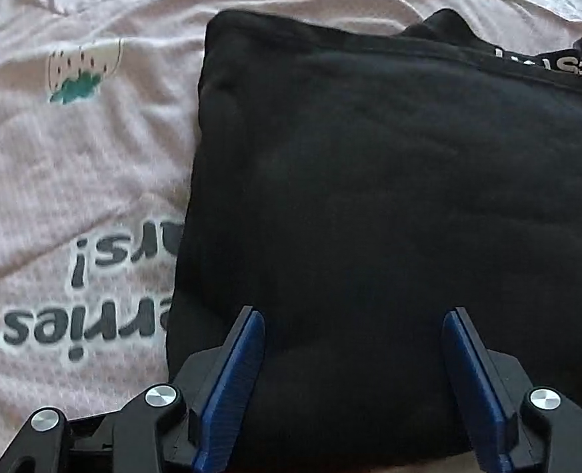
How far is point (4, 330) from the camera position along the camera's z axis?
14.1cm

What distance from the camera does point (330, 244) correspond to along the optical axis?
0.448 ft

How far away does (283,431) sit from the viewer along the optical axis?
107 mm

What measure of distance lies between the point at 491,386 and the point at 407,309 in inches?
1.95

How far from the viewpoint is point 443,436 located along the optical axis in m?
0.107

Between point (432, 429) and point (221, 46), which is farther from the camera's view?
point (221, 46)

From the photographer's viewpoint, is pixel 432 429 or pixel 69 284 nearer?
pixel 432 429

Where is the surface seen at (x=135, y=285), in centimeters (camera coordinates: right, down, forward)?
(-6.0, 1.9, 14.9)

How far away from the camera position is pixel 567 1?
1.060ft

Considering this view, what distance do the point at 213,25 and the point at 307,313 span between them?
0.543 feet

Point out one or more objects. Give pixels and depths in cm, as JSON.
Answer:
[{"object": "strawberry bedsheet", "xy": [19, 169], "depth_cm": 19.0}, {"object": "black garment", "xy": [457, 207], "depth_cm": 14.4}]

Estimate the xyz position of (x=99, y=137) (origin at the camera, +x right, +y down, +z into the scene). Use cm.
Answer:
(-10.4, -5.1, 19.9)

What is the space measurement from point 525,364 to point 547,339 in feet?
0.041

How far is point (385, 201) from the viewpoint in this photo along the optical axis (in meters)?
0.145

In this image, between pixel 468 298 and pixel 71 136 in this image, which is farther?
pixel 71 136

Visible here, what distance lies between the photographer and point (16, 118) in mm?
211

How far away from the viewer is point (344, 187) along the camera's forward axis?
0.148 meters

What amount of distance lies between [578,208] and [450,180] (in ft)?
0.205
